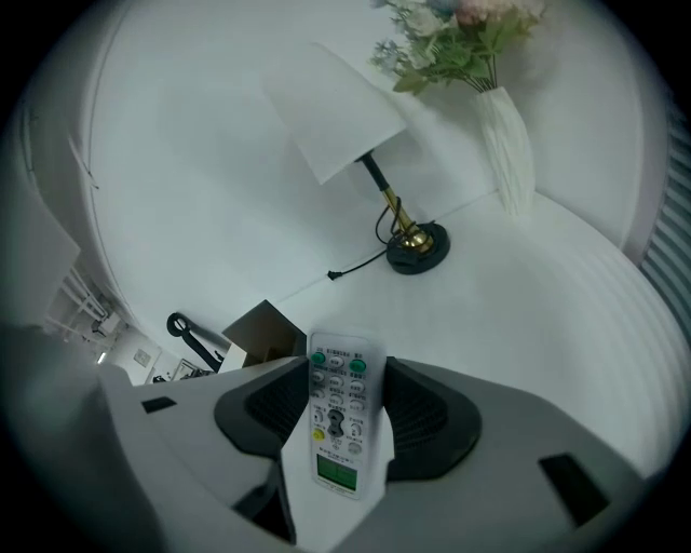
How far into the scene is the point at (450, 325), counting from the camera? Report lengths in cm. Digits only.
19.1

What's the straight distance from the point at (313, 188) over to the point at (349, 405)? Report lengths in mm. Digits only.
378

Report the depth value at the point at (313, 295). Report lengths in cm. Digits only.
47.7

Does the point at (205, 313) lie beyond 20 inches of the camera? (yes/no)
yes

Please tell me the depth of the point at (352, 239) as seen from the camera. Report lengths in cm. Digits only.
40.7

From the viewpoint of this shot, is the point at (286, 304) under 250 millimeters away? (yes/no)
no

